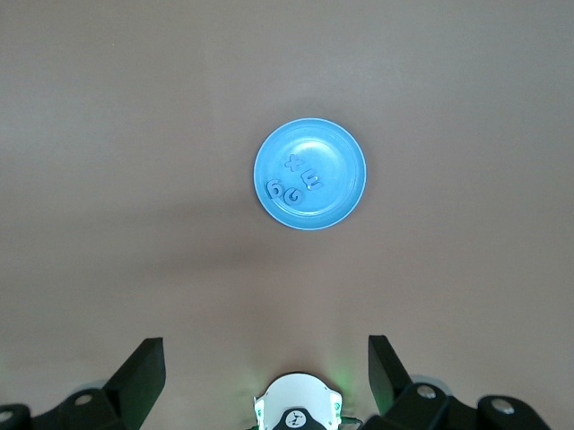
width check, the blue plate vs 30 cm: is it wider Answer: No
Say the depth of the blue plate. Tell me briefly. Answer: 62.6 cm from the camera.
